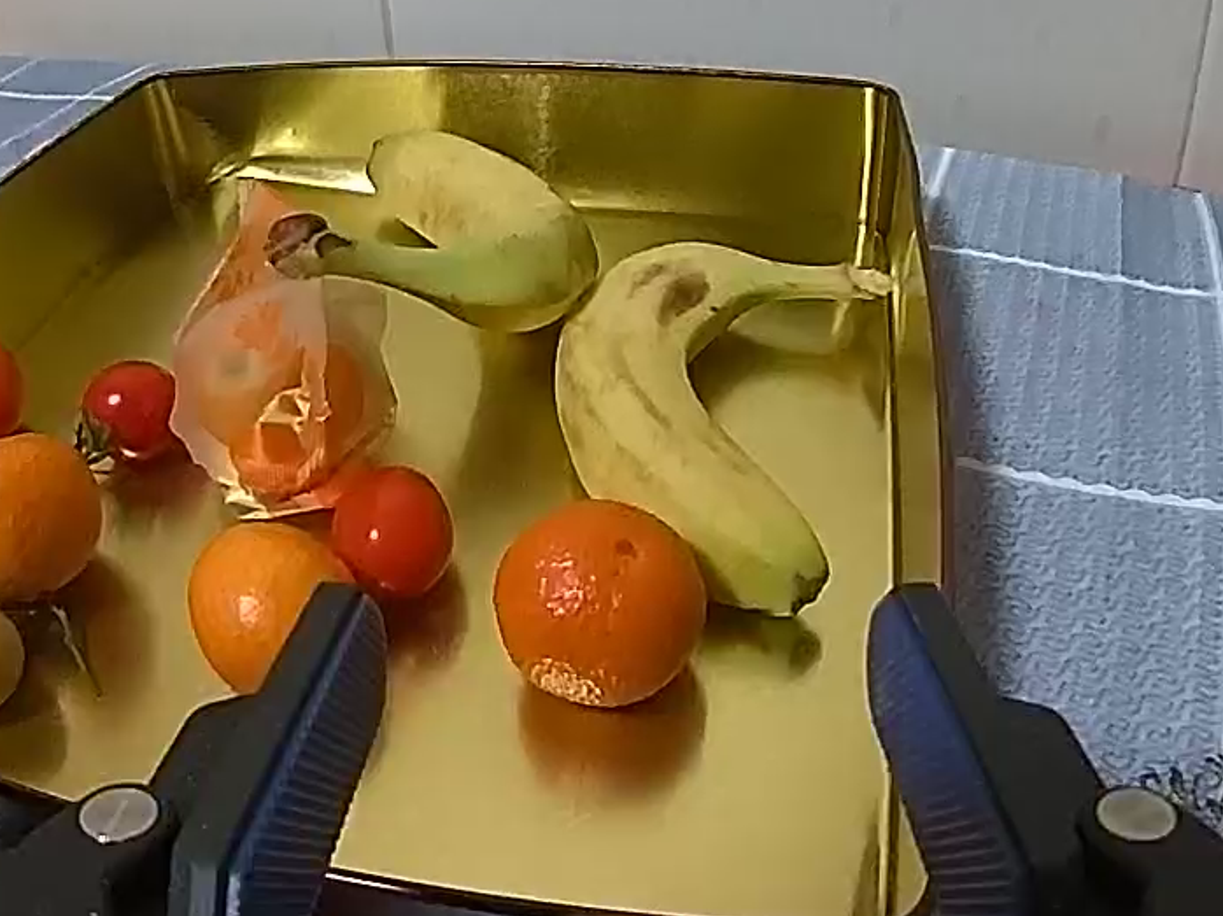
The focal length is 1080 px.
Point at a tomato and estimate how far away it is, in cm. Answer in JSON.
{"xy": [388, 517], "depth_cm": 21.8}
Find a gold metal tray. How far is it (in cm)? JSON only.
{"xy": [699, 866], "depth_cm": 17.3}
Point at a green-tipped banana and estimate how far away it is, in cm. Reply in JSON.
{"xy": [631, 415], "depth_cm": 23.4}
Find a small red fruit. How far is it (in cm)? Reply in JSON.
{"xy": [125, 400], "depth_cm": 25.8}
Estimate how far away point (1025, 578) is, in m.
0.23
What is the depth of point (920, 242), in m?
0.25
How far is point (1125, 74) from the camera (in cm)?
40.7
